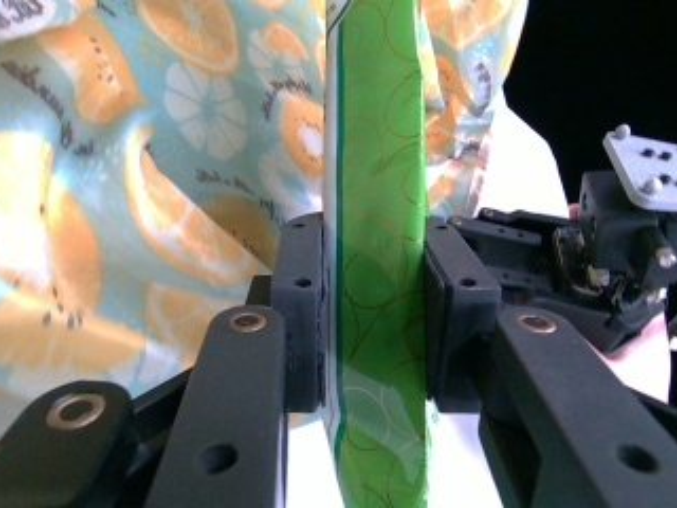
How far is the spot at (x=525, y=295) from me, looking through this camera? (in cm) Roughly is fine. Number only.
21
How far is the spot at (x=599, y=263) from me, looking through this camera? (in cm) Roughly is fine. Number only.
21
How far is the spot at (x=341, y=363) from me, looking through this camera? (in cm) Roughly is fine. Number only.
9
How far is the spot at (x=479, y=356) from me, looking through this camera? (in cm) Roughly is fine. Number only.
8
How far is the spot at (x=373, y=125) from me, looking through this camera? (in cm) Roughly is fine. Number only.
9
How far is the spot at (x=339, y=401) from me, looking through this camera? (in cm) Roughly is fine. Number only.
9
